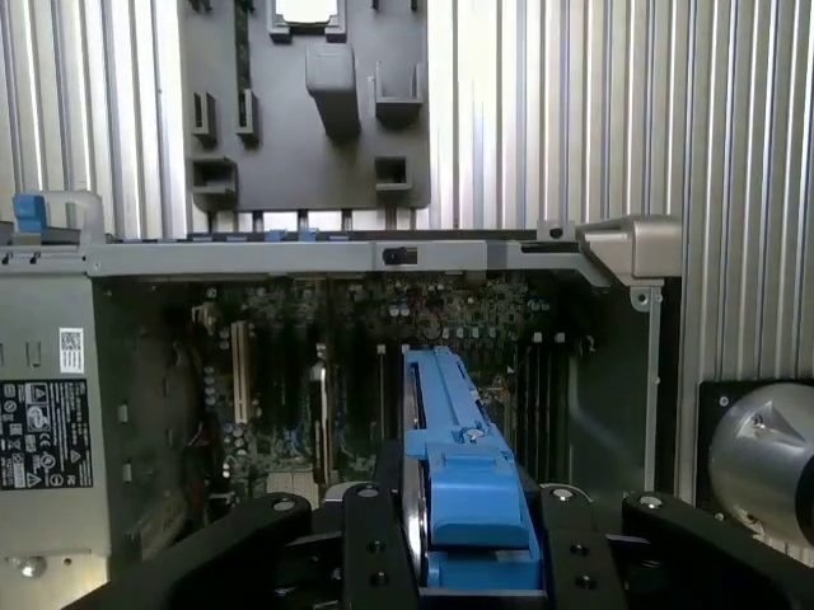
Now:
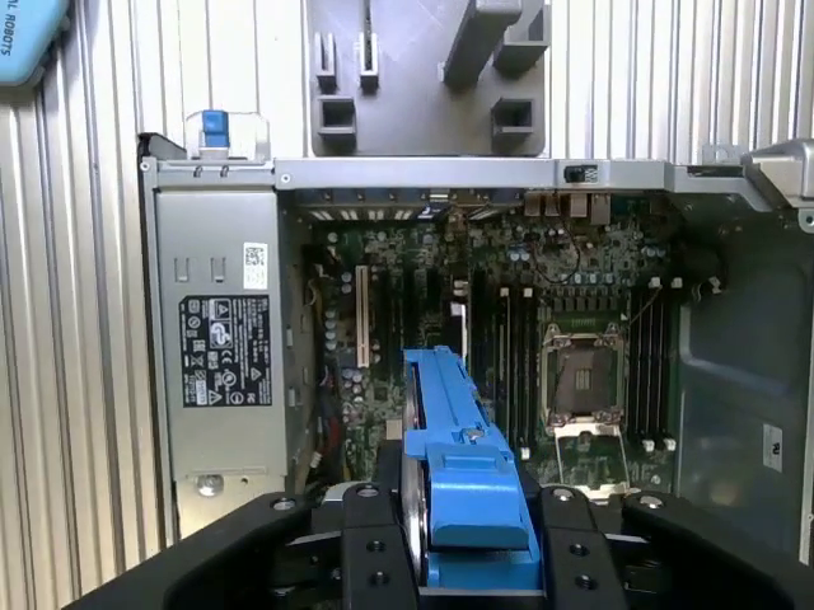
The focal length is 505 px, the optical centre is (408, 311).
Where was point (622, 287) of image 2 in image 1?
[508, 341]
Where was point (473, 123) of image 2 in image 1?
[358, 176]
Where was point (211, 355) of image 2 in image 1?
[29, 438]
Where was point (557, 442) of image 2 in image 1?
hidden
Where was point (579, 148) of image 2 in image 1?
[468, 198]
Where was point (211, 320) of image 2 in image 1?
[28, 404]
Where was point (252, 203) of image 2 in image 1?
[66, 289]
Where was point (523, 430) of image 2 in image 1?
hidden
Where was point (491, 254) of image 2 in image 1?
[373, 309]
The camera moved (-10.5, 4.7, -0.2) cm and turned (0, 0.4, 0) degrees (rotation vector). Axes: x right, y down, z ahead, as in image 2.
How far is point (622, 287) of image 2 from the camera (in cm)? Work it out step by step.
Same point in image 1: (508, 341)
Lens distortion: small
Corrected for the turn = (508, 341) rotated by (0, -0.4, 0) degrees = (504, 341)
Parallax in x = 504 - 622 = -118 px
Pixels from centre = 504 - 408 = 96 px
Depth = (focal length * move right - pixels from centre * move ahead) / parallax = (505 * (-10.5) - 96 * (-0.2)) / (-118) = (-5302.5 - (-19.2)) / (-118) = -5283.3 / (-118) = 44.8 cm
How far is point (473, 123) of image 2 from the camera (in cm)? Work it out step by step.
Same point in image 1: (358, 176)
Lens distortion: small
Corrected for the turn = (358, 176) rotated by (0, -0.4, 0) degrees = (354, 176)
Parallax in x = 354 - 473 = -119 px
Pixels from centre = 354 - 408 = -54 px
Depth = (focal length * move right - pixels from centre * move ahead) / parallax = (505 * (-10.5) - (-54) * (-0.2)) / (-119) = (-5302.5 - 10.8) / (-119) = -5313.3 / (-119) = 44.6 cm
